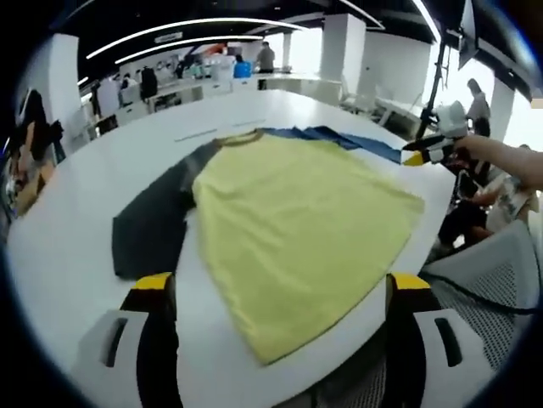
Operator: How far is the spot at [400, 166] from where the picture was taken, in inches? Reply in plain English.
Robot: The depth of the spot at [400, 166] is 15.1 inches.
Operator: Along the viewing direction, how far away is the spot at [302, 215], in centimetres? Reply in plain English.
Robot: The estimated depth of the spot at [302, 215] from the camera is 24.5 centimetres.
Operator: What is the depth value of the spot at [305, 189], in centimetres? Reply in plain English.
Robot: The distance from the camera to the spot at [305, 189] is 28.7 centimetres.
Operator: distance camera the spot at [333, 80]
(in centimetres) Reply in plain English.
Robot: The spot at [333, 80] appears at a camera distance of 344.8 centimetres.
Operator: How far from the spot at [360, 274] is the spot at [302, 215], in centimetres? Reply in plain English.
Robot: The spot at [302, 215] and the spot at [360, 274] are 11.0 centimetres apart.
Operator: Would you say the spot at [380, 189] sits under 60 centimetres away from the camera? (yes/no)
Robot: yes
